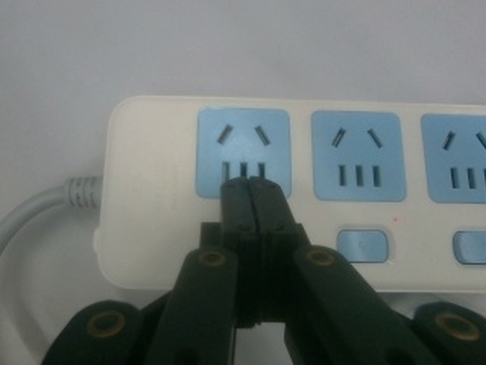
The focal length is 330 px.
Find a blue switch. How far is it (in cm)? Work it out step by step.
Location: (480, 247)
Endpoints: (481, 231), (481, 263)
Size in the image = 263 - 231 = 32 px
Physical size: about 1.1 cm
Depth = focal length * physical size / size in the image = 330 * 1.1 / 32 = 11.3 cm
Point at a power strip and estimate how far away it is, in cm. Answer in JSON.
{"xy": [407, 178], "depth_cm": 12.0}
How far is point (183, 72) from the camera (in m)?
0.159
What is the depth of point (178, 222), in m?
0.115
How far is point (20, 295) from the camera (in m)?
0.137
